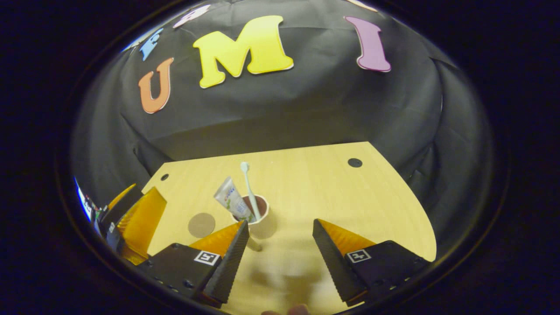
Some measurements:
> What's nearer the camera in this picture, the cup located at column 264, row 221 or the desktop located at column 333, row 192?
The cup
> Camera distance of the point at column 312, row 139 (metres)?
0.557 m
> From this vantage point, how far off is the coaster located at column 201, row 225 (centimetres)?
31.5 cm
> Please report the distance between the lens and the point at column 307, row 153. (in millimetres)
554 mm
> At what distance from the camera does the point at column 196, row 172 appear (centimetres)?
53.8 cm
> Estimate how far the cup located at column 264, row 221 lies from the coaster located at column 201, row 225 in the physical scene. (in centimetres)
23.0 cm
